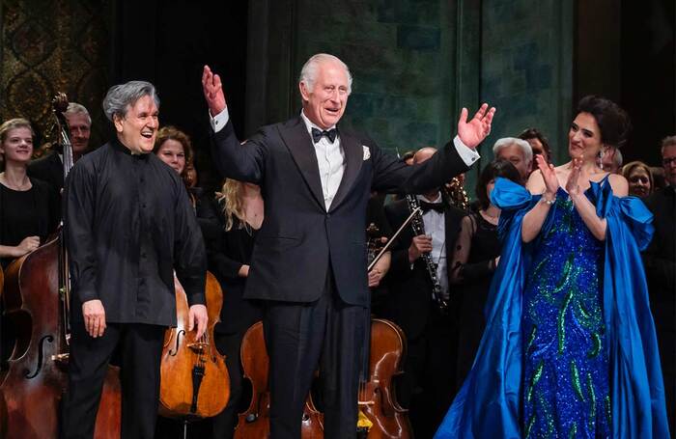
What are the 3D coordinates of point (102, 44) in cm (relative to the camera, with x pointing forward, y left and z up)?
(1886, 204, 152)

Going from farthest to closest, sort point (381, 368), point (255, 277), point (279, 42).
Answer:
point (279, 42) → point (381, 368) → point (255, 277)

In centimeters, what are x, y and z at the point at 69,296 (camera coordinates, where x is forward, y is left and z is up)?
(895, 111, -32)

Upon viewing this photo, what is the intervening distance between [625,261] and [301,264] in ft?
5.99

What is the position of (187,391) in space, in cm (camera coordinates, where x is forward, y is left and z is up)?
(941, 65, -74)

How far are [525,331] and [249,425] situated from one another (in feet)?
4.95

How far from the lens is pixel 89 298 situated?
25.4ft

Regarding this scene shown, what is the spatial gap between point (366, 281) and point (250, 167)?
577 mm

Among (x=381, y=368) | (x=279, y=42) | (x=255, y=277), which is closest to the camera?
(x=255, y=277)

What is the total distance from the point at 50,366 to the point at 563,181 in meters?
2.25

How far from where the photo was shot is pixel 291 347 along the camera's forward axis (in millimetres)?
7246

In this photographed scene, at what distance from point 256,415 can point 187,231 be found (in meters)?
1.44

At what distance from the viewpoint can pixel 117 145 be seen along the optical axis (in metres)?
8.37

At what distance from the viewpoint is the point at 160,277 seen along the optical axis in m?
8.21

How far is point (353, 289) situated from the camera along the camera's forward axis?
7.37 metres

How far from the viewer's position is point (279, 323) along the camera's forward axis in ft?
23.9

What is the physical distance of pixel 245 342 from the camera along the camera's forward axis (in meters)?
9.91

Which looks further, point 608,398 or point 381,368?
point 381,368

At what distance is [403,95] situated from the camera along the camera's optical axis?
17.0 m

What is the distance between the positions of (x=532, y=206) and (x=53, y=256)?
202 cm

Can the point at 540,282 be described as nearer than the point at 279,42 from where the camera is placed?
Yes

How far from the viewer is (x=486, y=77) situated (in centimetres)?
1673

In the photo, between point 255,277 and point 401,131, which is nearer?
point 255,277
